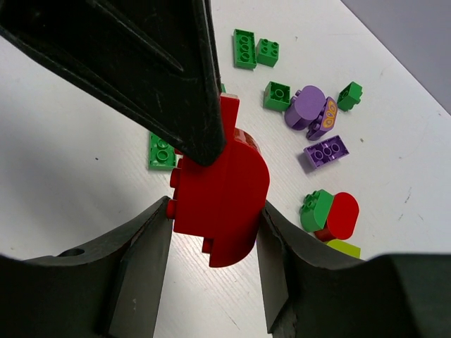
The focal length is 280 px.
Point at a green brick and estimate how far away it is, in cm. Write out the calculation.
Location: (276, 98)
Opposite edges: (274, 110), (279, 83)
Apparent size = sqrt((279 - 274)^2 + (110 - 83)^2) = 27 px
True size: about 3.9 cm
Distance from the camera = focal length * true size / apparent size = 280 * 3.9 / 27 = 40.4 cm
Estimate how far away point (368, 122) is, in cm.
45.1
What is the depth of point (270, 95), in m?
0.383
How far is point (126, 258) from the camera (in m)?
0.078
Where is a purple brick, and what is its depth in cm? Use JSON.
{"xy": [331, 149], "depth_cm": 38.4}
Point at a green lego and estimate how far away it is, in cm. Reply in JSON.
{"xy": [349, 95], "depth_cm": 41.6}
